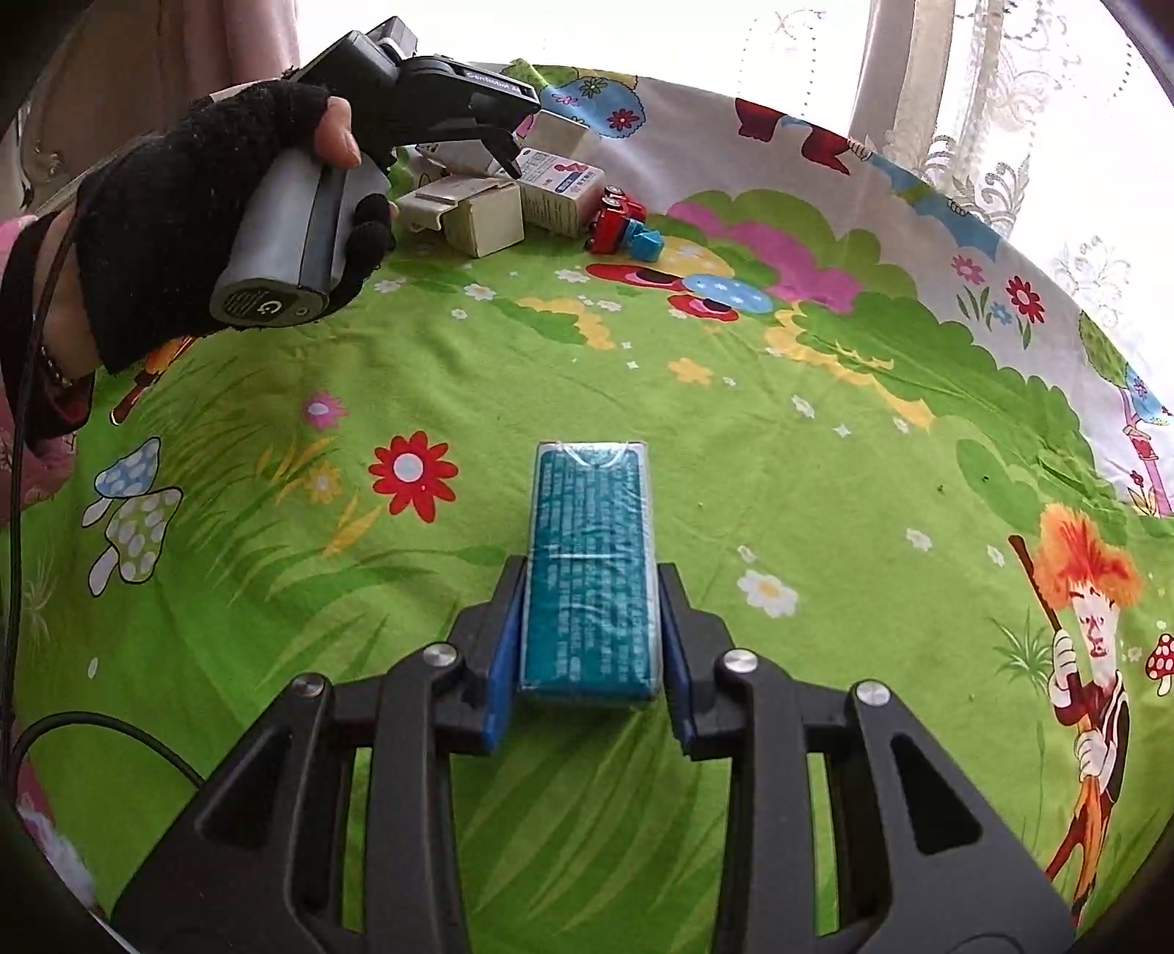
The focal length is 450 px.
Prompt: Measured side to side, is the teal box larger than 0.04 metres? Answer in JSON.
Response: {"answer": false}

